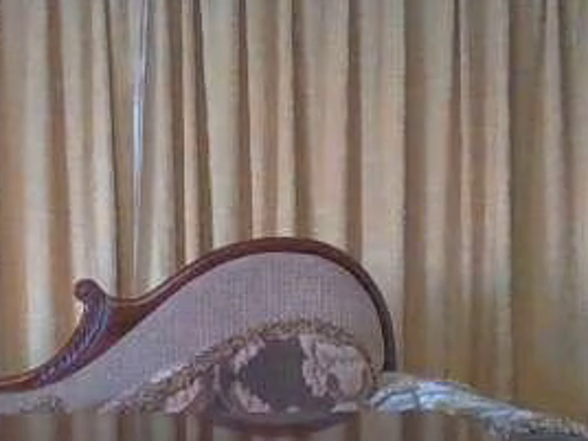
Depth-wise, of the spot at column 494, row 417 and the spot at column 529, row 328, the nearer is the spot at column 494, row 417.
The z-distance from the camera to the spot at column 543, row 213 is 3.04m.
The spot at column 481, row 367 appears at a camera distance of 2.95m.
Looking through the camera, the spot at column 453, row 284 is about 2.99m away.
Seen from the camera, the spot at column 12, row 205 lies at a depth of 2.70m.
Seen from the camera, the spot at column 202, row 301 lies at a depth of 2.24m.
